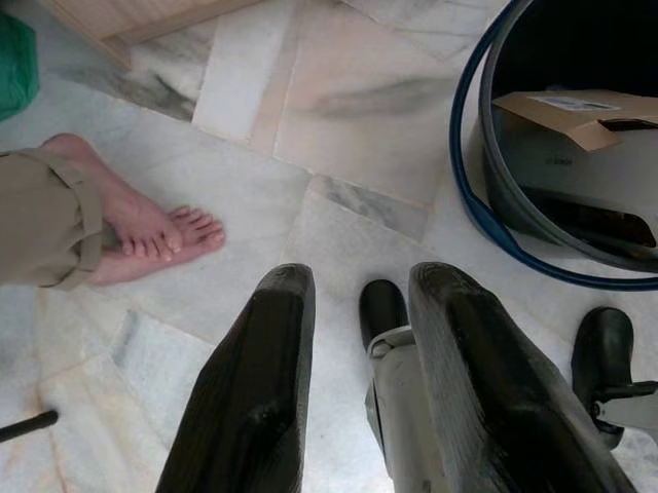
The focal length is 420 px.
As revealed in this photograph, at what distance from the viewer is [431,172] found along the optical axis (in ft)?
2.133

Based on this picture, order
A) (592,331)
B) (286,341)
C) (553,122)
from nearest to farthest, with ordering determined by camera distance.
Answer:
(286,341), (553,122), (592,331)

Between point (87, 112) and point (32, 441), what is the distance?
561 mm

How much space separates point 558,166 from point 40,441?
859 mm

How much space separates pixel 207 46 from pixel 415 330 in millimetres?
738

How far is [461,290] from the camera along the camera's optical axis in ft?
0.254

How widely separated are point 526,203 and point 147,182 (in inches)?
23.04

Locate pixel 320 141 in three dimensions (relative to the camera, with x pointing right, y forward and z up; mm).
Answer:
(-18, 673, 167)

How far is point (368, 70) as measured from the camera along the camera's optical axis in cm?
67.7

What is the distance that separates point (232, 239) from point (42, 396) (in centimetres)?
42.0

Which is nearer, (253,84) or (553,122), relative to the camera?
(553,122)

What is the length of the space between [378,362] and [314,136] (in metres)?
0.437

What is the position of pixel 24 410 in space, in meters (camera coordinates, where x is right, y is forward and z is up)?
(-0.515, 0.705, -0.277)

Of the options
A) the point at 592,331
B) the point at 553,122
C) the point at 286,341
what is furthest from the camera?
the point at 592,331

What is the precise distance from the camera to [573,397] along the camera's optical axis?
0.060 m

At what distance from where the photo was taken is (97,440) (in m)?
0.685

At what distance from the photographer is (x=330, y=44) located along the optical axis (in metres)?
0.687

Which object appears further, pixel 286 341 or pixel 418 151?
pixel 418 151

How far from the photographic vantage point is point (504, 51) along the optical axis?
0.403 m

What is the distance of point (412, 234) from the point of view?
2.111 feet

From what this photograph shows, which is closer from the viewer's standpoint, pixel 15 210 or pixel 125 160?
pixel 15 210

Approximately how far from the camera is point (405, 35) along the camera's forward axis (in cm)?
67.8

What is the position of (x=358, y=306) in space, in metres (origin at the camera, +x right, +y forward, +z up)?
(0.041, 0.641, -0.093)
